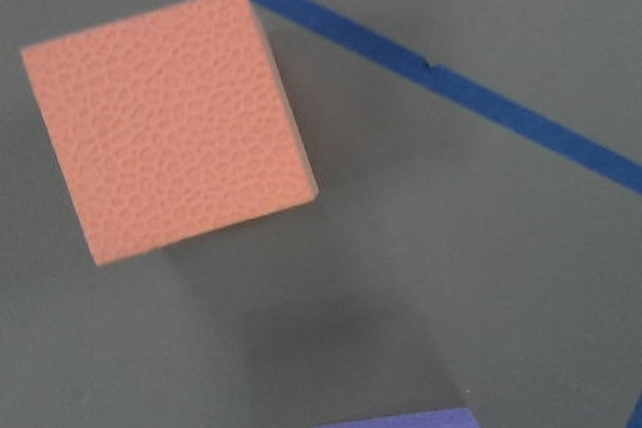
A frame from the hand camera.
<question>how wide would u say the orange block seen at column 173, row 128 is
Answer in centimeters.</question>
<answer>Somewhere near 6 cm.</answer>
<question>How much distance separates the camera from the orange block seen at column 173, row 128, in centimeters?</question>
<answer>Estimated at 17 cm.</answer>
